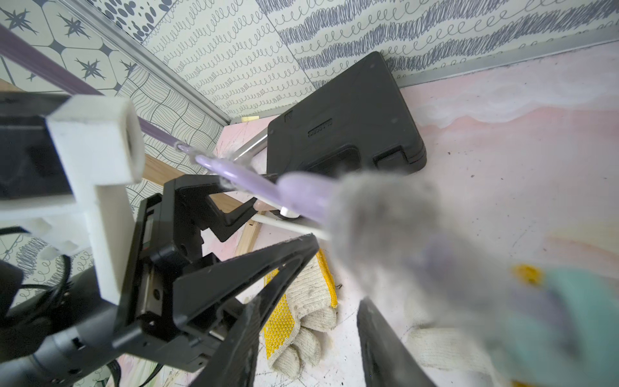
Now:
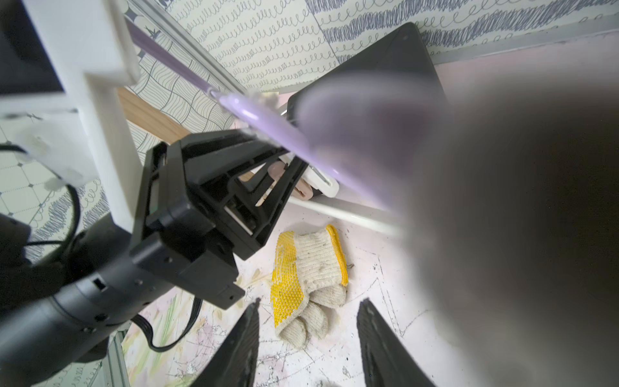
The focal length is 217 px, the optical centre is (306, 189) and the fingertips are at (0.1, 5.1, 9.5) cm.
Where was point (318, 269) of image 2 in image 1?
[307, 293]
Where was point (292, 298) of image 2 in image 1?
[283, 326]
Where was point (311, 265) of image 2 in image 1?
[300, 289]
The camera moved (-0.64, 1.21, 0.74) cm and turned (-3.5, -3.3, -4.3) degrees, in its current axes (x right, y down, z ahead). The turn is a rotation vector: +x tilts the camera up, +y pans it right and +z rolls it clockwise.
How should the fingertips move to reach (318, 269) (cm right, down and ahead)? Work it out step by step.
Match in image 1: (307, 293)
Lens distortion: small
Without the rotation = (307, 293) rotated by (3.5, 3.3, 4.3) degrees = (312, 277)
Parallax in y = 277 - 269 = 8 px, too small to triangulate
Estimated depth ≈ 28.7 cm
Right of the camera ≈ 1.6 cm
Down from the camera ≈ 9.9 cm
Offset = (right, down, depth) - fingertips = (1.6, 9.9, 28.7) - (0.1, 5.1, 9.5) = (1.5, 4.8, 19.2) cm
Between the fingers? no
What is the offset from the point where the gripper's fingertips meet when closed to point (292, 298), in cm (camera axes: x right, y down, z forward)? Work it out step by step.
Match in image 1: (283, 326)
Lens distortion: small
Without the rotation = (283, 326) rotated by (3.5, 3.3, 4.3) degrees = (287, 306)
Parallax in y = 306 - 298 = 8 px, too small to triangulate
Estimated depth ≈ 28.6 cm
Right of the camera ≈ -1.8 cm
Down from the camera ≈ 13.5 cm
Offset = (right, down, depth) - fingertips = (-1.8, 13.5, 28.6) - (0.1, 5.1, 9.5) = (-1.9, 8.4, 19.1) cm
Between the fingers? no
